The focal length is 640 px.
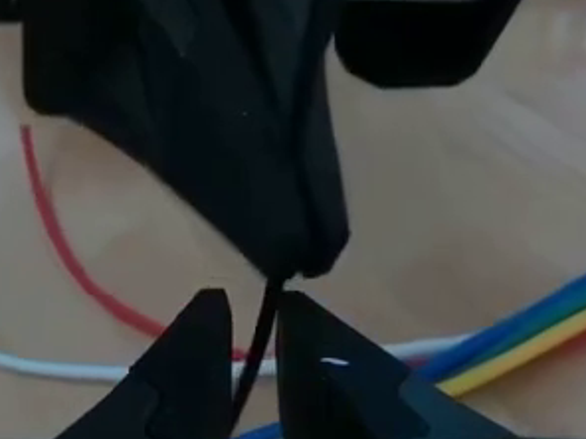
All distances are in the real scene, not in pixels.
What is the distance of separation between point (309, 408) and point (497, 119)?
0.662 feet

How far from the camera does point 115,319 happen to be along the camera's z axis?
23.5 centimetres

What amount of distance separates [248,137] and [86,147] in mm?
211

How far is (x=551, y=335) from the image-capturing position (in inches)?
7.89

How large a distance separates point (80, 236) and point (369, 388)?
21.4 cm

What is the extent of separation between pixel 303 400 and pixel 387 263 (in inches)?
5.84

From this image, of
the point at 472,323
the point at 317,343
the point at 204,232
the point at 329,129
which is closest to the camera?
the point at 317,343

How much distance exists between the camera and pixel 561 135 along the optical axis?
0.823 feet

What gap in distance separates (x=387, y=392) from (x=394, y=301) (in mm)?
151

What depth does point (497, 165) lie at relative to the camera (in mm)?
248

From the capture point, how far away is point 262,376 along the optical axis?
8.38 inches

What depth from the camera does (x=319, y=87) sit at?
110mm

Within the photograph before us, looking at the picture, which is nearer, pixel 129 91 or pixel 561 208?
pixel 129 91

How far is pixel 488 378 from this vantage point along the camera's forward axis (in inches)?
7.78

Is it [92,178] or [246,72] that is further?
[92,178]

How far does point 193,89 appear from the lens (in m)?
0.114

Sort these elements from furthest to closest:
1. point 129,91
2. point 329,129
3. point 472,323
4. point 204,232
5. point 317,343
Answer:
point 204,232
point 472,323
point 129,91
point 329,129
point 317,343

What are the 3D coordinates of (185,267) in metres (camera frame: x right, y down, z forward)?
(-0.042, 0.018, 0.244)

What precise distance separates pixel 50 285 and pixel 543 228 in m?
0.181

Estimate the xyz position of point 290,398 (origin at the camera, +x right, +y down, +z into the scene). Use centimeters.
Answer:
(-0.1, 2.5, 9.2)

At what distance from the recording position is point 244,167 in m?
0.106

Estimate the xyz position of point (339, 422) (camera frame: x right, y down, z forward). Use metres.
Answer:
(0.005, 0.022, 0.072)

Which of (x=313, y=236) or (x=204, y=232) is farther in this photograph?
(x=204, y=232)
